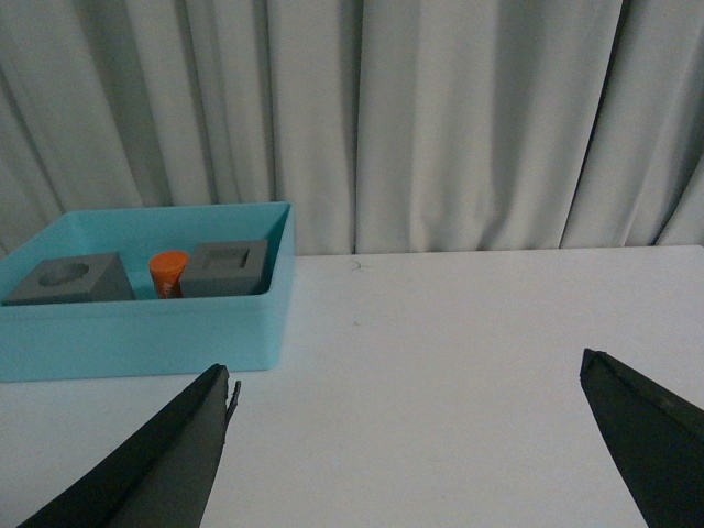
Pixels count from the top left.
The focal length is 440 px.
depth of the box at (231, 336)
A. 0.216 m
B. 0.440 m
B
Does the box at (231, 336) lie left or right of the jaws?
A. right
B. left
B
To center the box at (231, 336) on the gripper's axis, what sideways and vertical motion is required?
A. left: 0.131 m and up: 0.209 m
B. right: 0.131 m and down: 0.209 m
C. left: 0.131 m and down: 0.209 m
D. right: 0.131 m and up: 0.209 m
C
